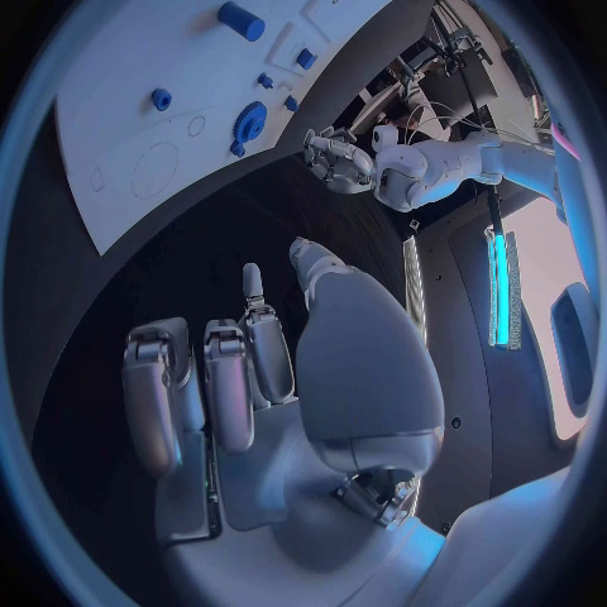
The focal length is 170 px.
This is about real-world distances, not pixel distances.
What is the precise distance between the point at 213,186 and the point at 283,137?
0.228m

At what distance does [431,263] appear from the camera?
1.720m

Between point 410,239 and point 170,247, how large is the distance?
306.7 cm

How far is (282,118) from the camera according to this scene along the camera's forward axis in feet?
0.874

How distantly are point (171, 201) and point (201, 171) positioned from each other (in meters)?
0.065

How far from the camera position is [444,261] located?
1557 mm

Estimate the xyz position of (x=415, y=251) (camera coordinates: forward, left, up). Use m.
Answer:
(2.133, -1.726, 0.618)

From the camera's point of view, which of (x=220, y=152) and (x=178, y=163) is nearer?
(x=178, y=163)

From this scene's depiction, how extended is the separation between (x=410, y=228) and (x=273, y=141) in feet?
9.376

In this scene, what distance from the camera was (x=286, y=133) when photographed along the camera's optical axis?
1.198ft

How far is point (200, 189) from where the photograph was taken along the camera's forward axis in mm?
262

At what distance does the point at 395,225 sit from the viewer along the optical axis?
2.425m

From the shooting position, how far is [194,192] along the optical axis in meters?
0.253

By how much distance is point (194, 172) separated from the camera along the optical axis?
7.58 inches

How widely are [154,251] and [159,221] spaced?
40mm

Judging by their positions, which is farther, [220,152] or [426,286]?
[426,286]

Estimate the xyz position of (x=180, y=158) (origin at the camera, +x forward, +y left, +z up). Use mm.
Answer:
(150, 146, 142)

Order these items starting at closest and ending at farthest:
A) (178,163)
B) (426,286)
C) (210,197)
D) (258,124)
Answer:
(178,163) → (258,124) → (210,197) → (426,286)

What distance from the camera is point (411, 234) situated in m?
2.371

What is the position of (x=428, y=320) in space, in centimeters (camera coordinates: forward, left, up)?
(139.5, -127.6, -13.9)

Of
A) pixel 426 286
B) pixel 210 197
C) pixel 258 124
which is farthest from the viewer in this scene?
pixel 426 286

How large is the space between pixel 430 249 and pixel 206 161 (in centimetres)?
258.2

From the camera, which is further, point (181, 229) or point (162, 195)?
point (181, 229)
